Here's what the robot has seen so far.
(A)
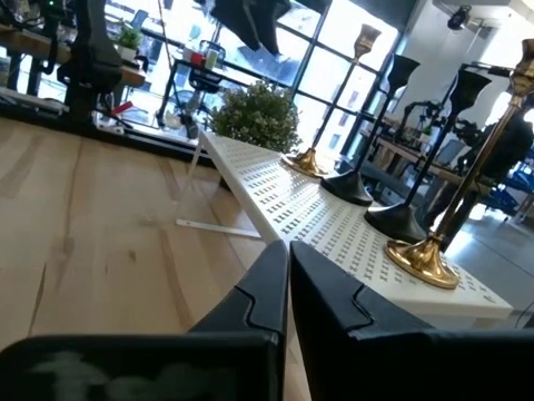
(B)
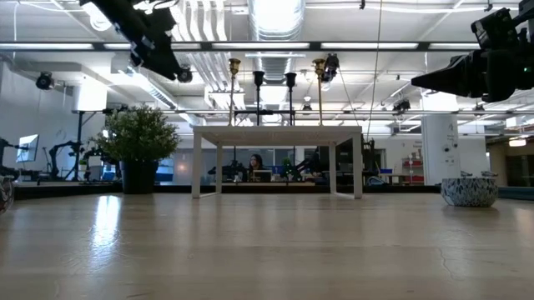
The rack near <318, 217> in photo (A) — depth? 0.335 m
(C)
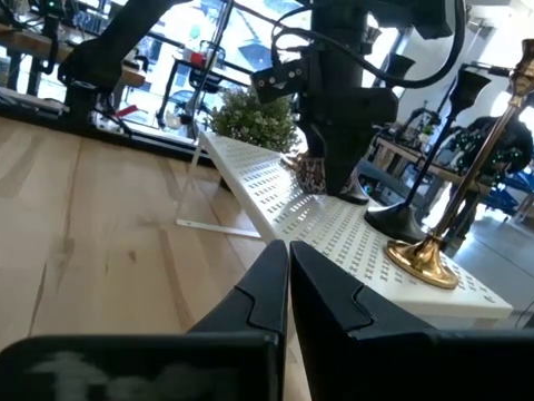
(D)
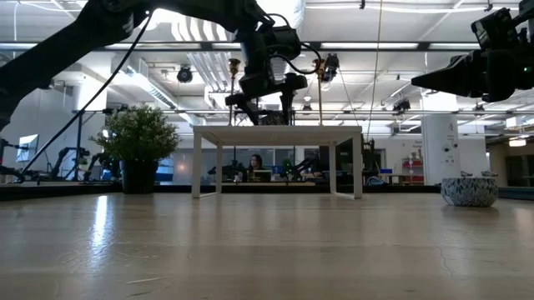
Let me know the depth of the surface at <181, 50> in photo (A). 3.147 m
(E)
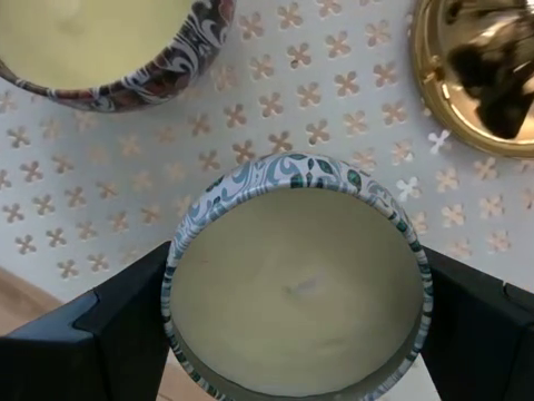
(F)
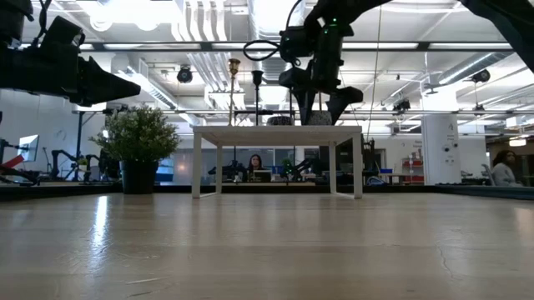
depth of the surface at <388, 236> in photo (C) 0.364 m
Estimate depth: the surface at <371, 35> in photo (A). 0.420 m
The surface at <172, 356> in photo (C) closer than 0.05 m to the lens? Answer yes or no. yes
